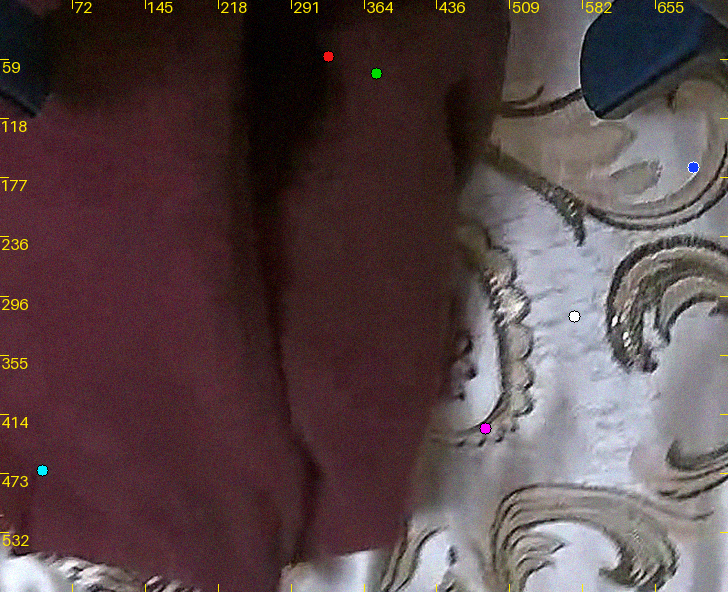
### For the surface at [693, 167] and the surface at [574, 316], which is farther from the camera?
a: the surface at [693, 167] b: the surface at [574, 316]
b

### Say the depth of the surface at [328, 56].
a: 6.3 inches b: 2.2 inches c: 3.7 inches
a

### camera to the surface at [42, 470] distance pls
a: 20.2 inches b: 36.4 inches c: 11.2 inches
c

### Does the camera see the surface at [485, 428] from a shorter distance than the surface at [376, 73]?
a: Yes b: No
b

